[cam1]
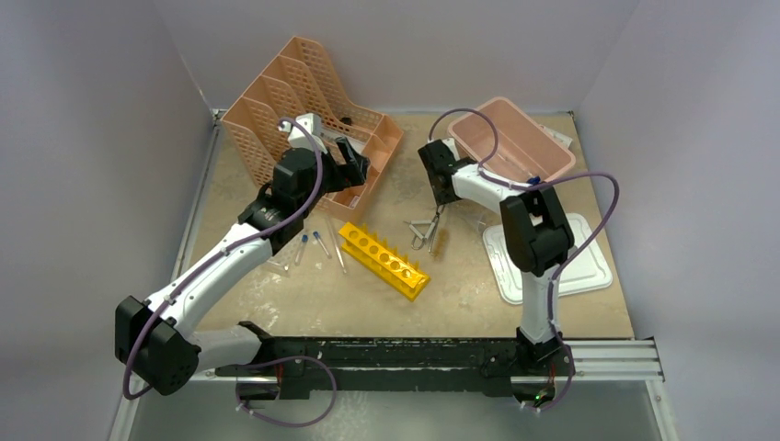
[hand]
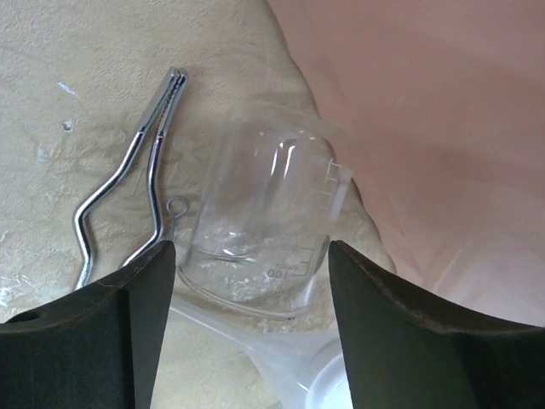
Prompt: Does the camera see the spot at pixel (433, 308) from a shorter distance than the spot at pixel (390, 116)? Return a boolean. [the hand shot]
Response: True

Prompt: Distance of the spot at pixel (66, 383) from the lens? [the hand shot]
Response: 6.2 cm

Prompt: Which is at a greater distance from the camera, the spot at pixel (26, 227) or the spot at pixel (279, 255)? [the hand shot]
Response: The spot at pixel (279, 255)

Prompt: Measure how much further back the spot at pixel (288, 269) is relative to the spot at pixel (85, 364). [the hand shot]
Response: 12.9 cm

